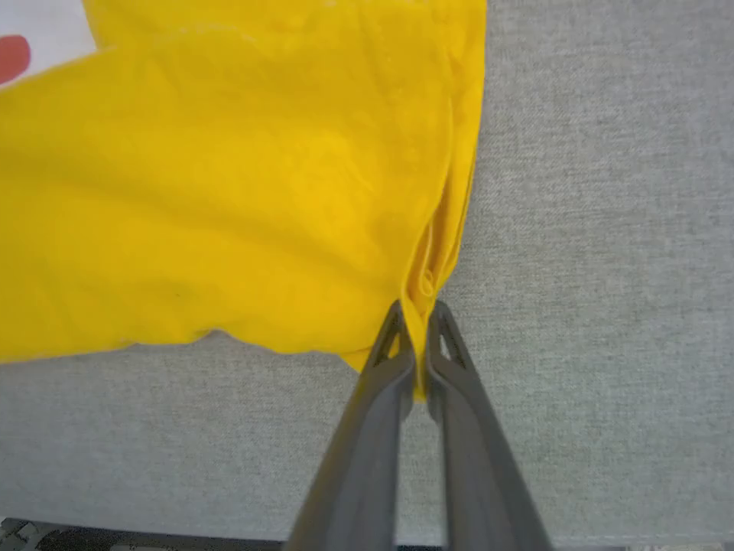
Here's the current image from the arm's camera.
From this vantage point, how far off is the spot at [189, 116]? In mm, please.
The spot at [189, 116] lies at roughly 129 mm from the camera.
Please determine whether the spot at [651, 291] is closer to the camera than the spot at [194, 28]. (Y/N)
Y
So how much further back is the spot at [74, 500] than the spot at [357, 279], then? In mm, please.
From the camera, the spot at [74, 500] is more distant than the spot at [357, 279] by 45 mm.
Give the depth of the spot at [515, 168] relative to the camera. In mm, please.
The z-distance from the camera to the spot at [515, 168] is 111 mm.
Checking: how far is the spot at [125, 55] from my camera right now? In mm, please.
In this image, the depth of the spot at [125, 55] is roughly 133 mm.
